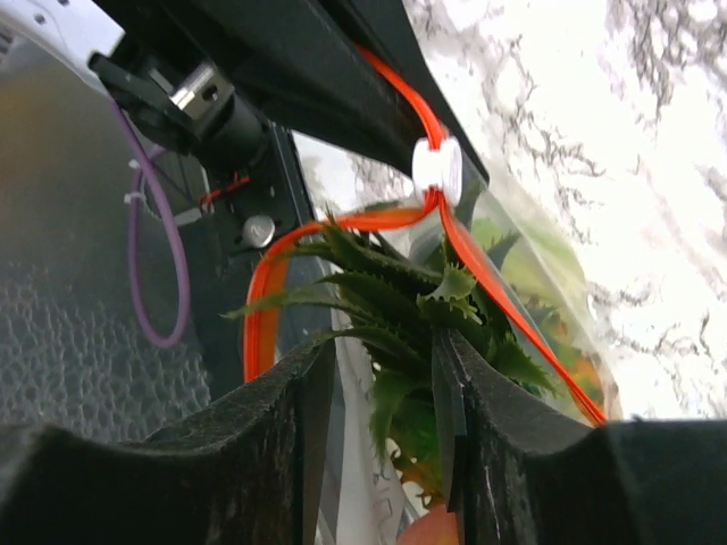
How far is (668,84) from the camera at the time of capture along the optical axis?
36.9cm

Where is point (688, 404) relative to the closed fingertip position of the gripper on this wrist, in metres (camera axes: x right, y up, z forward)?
(0.212, -0.070, 0.160)

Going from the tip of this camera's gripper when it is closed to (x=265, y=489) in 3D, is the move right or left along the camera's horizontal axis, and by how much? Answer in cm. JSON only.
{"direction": "left", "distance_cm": 2.1}

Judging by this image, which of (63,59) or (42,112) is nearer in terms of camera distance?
(63,59)

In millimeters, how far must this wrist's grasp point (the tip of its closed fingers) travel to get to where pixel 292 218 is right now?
292

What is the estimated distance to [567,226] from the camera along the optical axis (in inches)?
14.34

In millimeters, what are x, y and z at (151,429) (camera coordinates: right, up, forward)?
(-172, -129, 417)

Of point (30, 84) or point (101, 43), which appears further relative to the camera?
point (30, 84)

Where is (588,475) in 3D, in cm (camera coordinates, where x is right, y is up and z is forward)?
(1.8, -1.7, 3.8)

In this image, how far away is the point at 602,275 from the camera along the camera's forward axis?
34.7 centimetres

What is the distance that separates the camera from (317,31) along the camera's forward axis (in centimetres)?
11.2

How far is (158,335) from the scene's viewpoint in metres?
0.414

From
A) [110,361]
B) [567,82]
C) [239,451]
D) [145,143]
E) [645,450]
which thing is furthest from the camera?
[145,143]

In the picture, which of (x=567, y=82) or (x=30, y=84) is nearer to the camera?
(x=567, y=82)

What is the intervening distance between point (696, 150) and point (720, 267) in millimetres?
93

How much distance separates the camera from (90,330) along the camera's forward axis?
46.1 cm

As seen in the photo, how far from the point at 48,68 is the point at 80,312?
0.293 meters

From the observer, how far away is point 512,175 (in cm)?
38.7

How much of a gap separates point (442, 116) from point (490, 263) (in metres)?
0.041

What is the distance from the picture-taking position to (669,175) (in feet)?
1.151

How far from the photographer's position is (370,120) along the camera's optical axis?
0.412ft

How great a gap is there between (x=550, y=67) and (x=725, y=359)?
0.866ft

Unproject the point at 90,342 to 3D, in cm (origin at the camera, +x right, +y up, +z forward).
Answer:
(-24.1, -6.2, 45.7)

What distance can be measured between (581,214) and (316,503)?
1.042ft

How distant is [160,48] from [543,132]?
1.049 feet

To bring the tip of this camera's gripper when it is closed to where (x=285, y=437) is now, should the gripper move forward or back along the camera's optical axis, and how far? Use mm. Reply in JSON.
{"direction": "back", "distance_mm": 60}

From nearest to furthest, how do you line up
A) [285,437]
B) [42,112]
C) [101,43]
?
[285,437]
[101,43]
[42,112]
